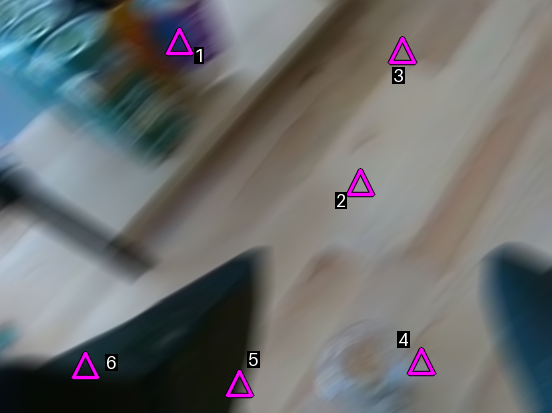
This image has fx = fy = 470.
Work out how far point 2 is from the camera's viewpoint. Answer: About 35.5cm
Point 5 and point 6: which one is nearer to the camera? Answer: Point 6
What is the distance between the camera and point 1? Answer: About 35.3cm
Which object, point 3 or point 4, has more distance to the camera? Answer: Point 3
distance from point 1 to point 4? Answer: About 27.6cm
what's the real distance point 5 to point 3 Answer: About 38.3cm
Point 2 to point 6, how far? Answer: About 30.9cm
